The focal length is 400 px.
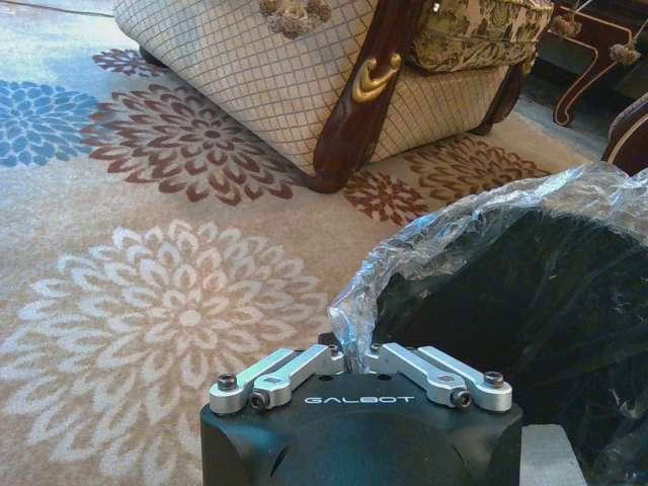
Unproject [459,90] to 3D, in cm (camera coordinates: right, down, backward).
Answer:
(36.2, -43.0, -107.9)

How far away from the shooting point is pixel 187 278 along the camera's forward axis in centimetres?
64.5

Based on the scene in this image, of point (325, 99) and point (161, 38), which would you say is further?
point (161, 38)

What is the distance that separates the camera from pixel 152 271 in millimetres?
640

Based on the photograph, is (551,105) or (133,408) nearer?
(133,408)

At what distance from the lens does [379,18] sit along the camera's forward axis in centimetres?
69.1

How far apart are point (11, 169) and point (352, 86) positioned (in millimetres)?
656

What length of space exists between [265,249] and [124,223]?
0.253m

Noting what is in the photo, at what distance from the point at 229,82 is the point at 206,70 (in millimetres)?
95

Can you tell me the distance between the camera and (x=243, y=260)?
705 millimetres

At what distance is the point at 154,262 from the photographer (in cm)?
65.3

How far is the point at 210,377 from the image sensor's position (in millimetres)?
529

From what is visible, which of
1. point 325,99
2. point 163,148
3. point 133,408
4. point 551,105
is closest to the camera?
point 133,408

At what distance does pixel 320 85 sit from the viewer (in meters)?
0.759

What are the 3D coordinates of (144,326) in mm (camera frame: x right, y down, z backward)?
(-258, 111, -565)

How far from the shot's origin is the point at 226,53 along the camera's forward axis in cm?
89.8

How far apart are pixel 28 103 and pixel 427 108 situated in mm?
952

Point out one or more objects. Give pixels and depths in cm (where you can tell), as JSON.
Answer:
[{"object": "black trash bin", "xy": [527, 304]}, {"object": "armchair leg", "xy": [354, 91], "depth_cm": 75.0}]
